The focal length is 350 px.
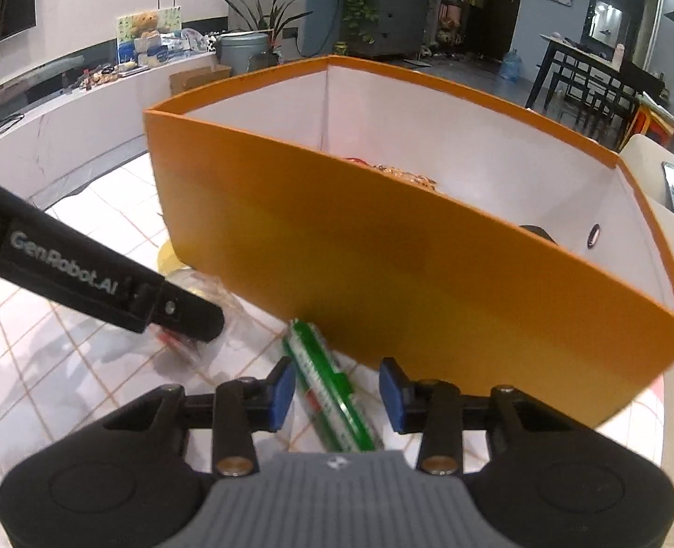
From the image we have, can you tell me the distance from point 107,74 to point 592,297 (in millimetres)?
1785

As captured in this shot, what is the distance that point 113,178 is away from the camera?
318 mm

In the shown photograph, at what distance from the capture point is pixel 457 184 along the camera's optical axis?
0.317 metres

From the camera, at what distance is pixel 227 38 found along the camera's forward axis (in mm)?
1361

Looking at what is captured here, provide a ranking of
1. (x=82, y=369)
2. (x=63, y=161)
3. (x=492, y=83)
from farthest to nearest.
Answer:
(x=492, y=83), (x=63, y=161), (x=82, y=369)

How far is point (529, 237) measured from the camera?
0.100m

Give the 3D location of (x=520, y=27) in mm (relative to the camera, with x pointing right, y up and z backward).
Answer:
(2414, 3293, -3300)

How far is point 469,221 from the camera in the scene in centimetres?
10.9

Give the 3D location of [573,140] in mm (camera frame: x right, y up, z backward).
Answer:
(197, 114, -229)

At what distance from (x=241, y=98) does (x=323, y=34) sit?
2871 millimetres

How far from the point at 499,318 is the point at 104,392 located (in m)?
0.206

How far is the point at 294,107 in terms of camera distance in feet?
0.963

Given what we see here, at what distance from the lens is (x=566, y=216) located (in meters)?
0.270

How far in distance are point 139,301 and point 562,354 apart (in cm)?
15.3

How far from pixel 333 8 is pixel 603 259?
119.37 inches

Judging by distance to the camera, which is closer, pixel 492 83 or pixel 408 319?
pixel 408 319

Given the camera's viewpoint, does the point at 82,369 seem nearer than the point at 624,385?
No

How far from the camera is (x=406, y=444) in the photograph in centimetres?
16.1

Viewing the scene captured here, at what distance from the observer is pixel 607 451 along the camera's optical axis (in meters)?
0.049

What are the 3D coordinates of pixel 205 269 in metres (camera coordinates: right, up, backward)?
(-0.089, 0.004, -0.226)

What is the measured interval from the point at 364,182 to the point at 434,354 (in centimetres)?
8.5

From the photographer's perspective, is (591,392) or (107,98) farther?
(107,98)

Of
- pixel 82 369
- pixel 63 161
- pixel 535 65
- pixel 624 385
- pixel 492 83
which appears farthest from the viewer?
pixel 535 65
